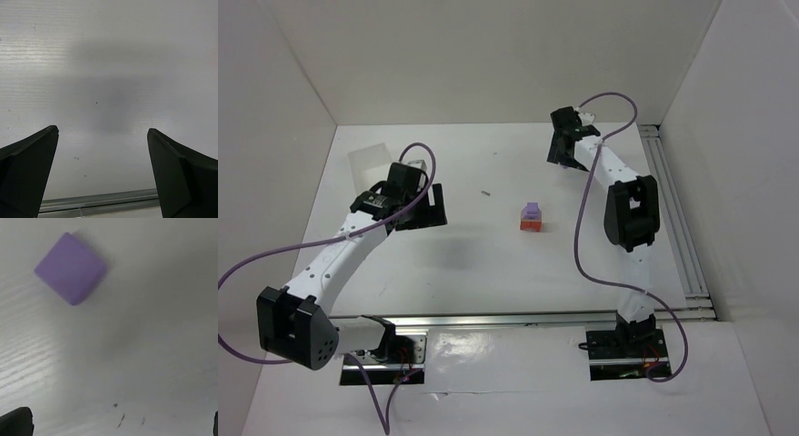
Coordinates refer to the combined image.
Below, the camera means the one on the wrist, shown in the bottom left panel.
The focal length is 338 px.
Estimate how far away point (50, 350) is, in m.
0.213
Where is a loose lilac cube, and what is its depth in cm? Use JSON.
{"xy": [69, 267], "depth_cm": 18.9}
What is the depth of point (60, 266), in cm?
18.9
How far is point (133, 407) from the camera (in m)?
0.224
